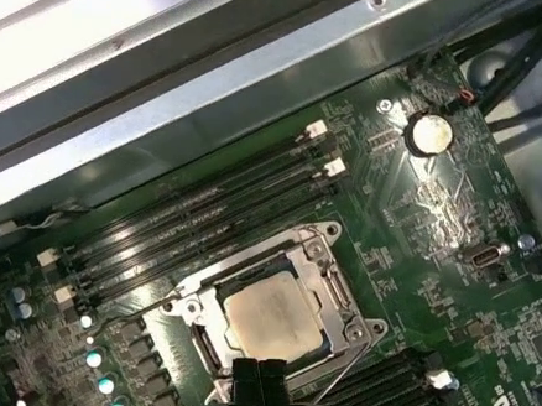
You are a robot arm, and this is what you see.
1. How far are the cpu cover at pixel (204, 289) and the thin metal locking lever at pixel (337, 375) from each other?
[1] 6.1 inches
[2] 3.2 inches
[2]
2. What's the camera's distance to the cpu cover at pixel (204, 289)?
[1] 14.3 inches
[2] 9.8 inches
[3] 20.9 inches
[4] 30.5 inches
[2]
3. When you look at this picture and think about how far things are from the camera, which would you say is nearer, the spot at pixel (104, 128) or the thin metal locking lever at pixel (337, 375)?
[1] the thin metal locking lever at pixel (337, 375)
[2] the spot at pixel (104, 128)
[2]
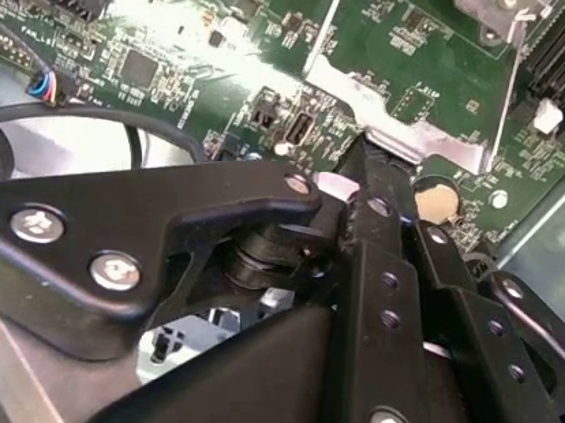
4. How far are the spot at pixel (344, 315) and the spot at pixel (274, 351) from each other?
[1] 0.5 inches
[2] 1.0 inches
[1]
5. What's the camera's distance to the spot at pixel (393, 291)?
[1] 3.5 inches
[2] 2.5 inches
[1]
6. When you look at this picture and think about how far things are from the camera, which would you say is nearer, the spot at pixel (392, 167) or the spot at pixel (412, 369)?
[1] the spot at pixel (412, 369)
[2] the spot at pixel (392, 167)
[1]
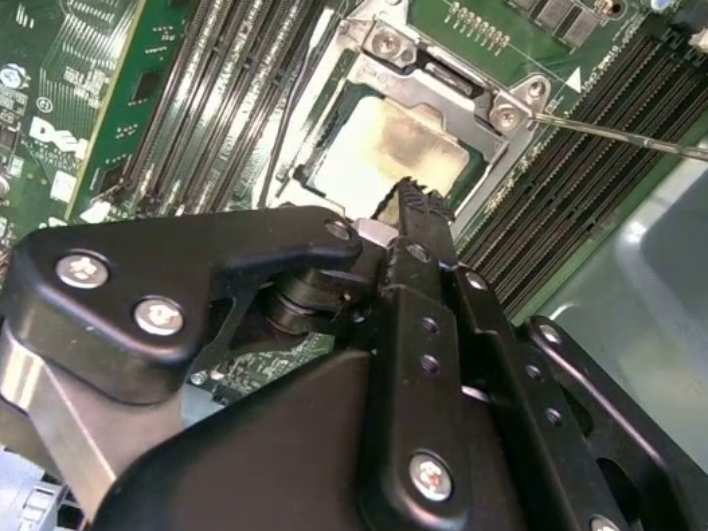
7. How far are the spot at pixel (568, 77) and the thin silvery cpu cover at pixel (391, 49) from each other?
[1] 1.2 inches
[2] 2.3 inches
[2]
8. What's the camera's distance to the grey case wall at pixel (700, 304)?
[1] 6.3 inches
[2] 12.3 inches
[1]
